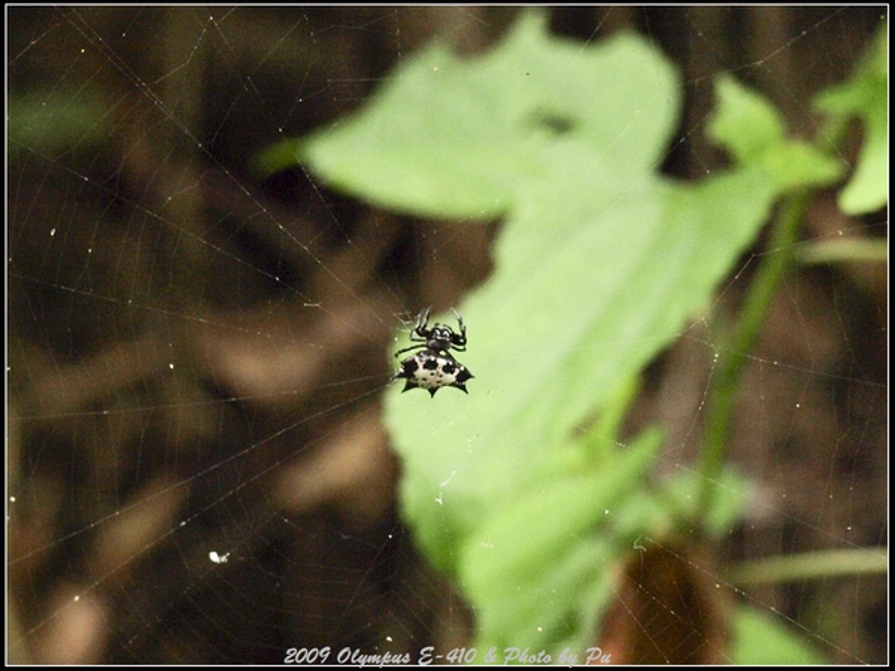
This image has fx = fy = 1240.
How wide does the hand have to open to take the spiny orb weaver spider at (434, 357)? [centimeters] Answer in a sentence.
In reality, the spiny orb weaver spider at (434, 357) is 1.0 cm wide.
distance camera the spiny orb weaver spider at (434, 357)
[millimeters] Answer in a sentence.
From where the picture was taken, the spiny orb weaver spider at (434, 357) is about 161 mm away.
